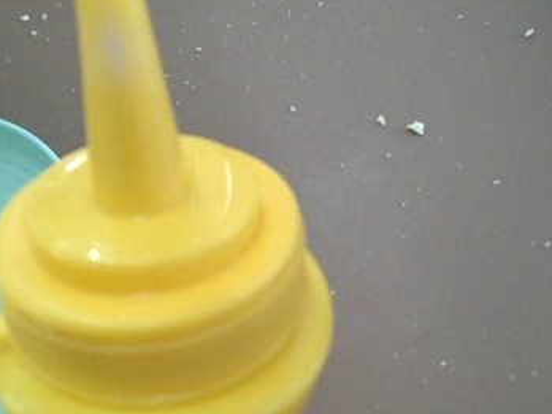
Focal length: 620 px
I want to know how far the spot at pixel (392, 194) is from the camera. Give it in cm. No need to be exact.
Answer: 30
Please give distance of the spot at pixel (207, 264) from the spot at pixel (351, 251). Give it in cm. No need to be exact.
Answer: 18
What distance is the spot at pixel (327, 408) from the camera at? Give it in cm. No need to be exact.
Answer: 26
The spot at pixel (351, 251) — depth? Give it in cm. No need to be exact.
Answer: 29
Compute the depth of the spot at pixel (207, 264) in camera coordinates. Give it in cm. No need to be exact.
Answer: 12
